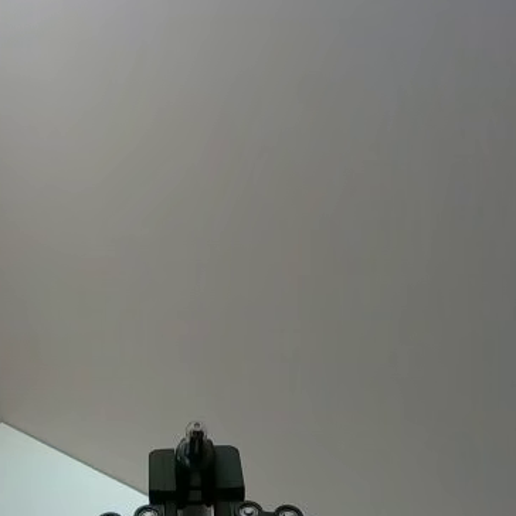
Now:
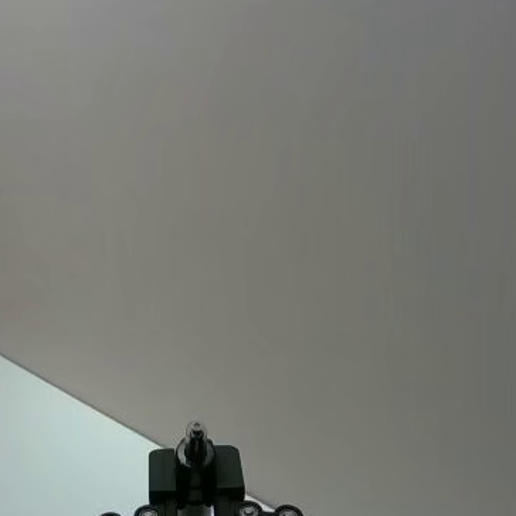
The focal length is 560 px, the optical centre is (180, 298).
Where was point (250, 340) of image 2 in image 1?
[253, 407]
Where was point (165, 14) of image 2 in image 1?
[165, 138]
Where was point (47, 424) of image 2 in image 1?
[69, 495]
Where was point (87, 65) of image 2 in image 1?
[99, 176]
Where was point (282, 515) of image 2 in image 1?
on the gripper
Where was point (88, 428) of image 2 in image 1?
[108, 497]
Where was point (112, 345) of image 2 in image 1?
[128, 416]
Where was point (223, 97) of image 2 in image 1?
[217, 203]
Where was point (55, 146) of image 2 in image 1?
[72, 242]
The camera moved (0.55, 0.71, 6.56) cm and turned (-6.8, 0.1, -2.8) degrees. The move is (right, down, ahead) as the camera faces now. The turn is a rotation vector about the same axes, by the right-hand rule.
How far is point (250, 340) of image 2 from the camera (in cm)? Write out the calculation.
In image 1: (253, 407)
Lens distortion: small
Without the rotation = (253, 407) rotated by (6.8, -0.1, 2.8) degrees = (247, 343)
Parallax in x = 247 - 250 = -3 px, too small to triangulate
Estimated depth ≈ 44.3 cm
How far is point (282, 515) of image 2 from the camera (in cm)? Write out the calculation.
In image 1: it moves with the camera, so can't triangulate
Estimated depth ≈ 14.2 cm
